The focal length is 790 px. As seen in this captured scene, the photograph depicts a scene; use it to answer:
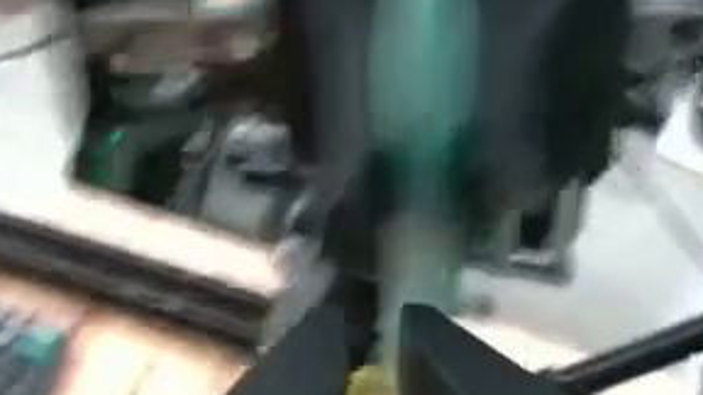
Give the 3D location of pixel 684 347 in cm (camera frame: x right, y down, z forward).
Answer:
(24.4, 11.1, 59.2)

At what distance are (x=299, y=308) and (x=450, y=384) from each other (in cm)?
58.0

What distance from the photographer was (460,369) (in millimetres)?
85

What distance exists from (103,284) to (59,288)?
1.37 inches

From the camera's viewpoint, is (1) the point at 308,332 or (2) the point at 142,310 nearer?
(1) the point at 308,332

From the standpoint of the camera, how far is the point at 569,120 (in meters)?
0.162

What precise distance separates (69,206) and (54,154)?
2396mm

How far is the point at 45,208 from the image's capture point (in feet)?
2.352

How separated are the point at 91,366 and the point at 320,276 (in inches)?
8.20

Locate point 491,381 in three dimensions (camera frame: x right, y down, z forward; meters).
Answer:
(0.014, 0.019, 0.082)

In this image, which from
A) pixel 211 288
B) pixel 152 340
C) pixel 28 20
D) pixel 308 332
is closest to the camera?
pixel 308 332

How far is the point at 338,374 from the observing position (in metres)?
0.082

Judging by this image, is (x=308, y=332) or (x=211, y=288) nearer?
(x=308, y=332)

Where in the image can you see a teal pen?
[416,30]

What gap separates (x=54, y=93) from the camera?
3.503 metres

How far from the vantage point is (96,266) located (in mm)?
651

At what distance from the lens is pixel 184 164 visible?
2.485 m

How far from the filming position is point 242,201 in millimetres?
2715
